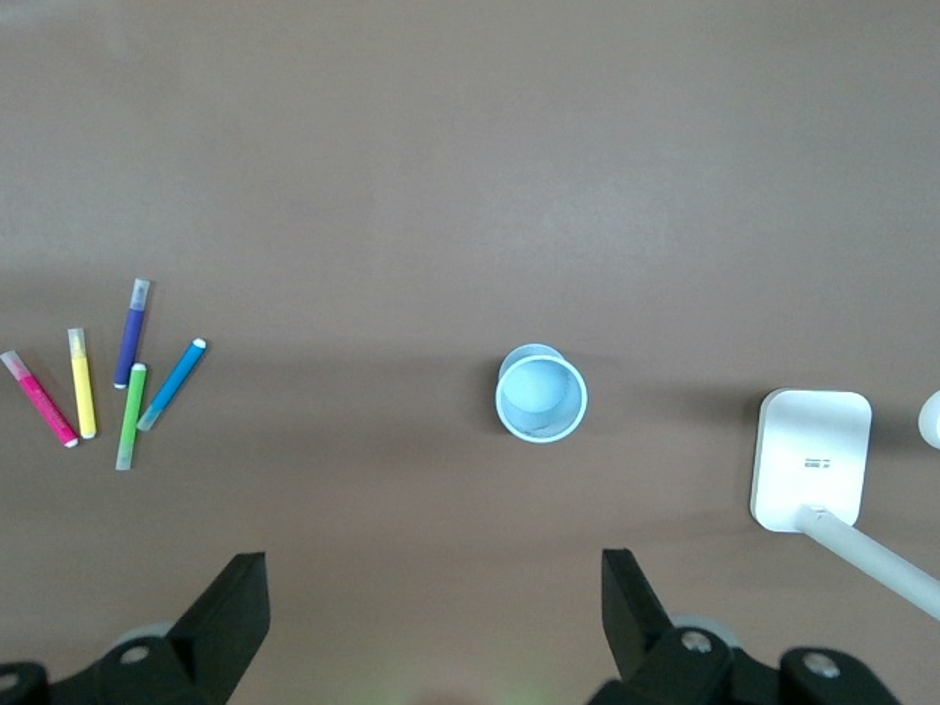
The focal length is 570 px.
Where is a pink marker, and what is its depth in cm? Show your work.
Location: (40, 400)
Endpoints: (5, 352), (74, 446)
Span in pixels = sqrt((74 - 5)^2 + (446 - 352)^2) = 117 px
True span: about 13.5 cm
Depth = focal length * true span / span in pixels = 570 * 13.5 / 117 = 65.8 cm
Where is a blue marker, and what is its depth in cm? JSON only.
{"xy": [175, 385], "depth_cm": 66.2}
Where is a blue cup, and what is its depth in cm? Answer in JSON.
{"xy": [541, 394], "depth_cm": 64.5}
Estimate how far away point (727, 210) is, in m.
0.625
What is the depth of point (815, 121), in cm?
60.9
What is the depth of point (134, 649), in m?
0.103
